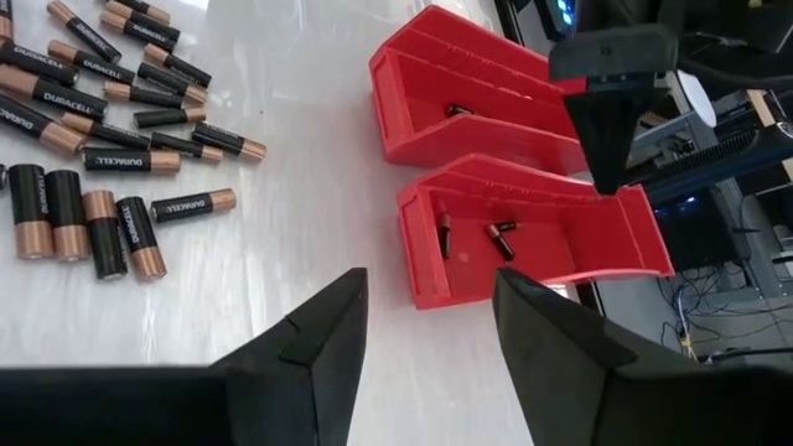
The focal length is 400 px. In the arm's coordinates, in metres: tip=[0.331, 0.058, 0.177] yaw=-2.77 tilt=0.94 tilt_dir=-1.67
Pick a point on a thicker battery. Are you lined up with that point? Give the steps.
Thicker battery: pixel (26, 174)
Spot straight below the gripper: (255, 357)
Gap right in the image ≈ -0.133 m
Gap up in the image ≈ 0.079 m
Image right, in the arm's axes = (cos(yaw), sin(yaw)) = (cos(-2.77), sin(-2.77)) = (-0.932, -0.363)
Image up, in the arm's axes = (-sin(yaw), cos(yaw)) = (0.363, -0.932)
Move = gap right · image right + gap up · image up = -0.133 · (-0.932, -0.363) + 0.079 · (0.363, -0.932) = (0.153, -0.025) m
New position = tip + move = (0.331, 0.058) + (0.153, -0.025) = (0.484, 0.033) m
Distance to move = √(0.153² + (-0.025)²) = 0.155 m
Lined up (within 0.02 m)? 0.155 ≥ 0.02, so no
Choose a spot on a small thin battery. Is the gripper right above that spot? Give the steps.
Small thin battery: pixel (180, 208)
Spot straight below the gripper: (255, 357)
Gap right in the image ≈ -0.062 m
Gap up in the image ≈ 0.081 m
Image right, in the arm's axes = (cos(yaw), sin(yaw)) = (cos(-2.77), sin(-2.77)) = (-0.932, -0.363)
Image up, in the arm's axes = (-sin(yaw), cos(yaw)) = (0.363, -0.932)
Move = gap right · image right + gap up · image up = -0.062 · (-0.932, -0.363) + 0.081 · (0.363, -0.932) = (0.087, -0.053) m
New position = tip + move = (0.331, 0.058) + (0.087, -0.053) = (0.418, 0.005) m
Distance to move = √(0.087² + (-0.053)²) = 0.102 m
Lined up (within 0.02 m)? 0.102 ≥ 0.02, so no
